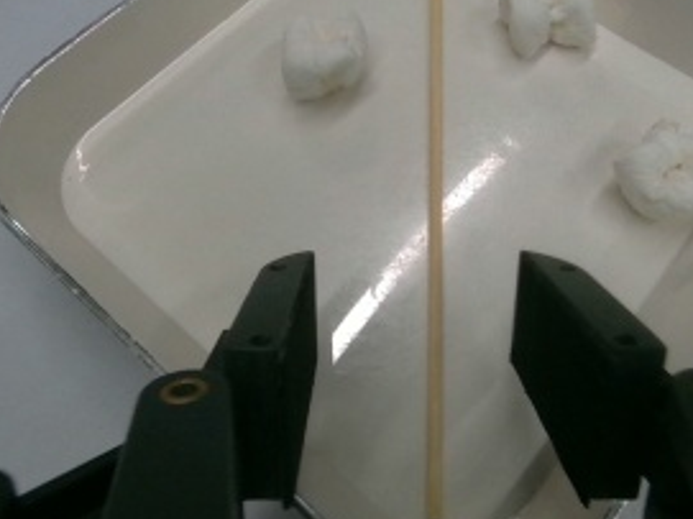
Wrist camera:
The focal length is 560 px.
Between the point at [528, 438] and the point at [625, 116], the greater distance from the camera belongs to the point at [625, 116].
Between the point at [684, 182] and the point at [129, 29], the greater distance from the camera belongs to the point at [129, 29].
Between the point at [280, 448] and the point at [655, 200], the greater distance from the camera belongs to the point at [655, 200].
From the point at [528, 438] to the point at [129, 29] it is 133 millimetres.
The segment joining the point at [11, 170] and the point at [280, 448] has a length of 95 millimetres.
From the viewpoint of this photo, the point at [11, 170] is 123 millimetres away.
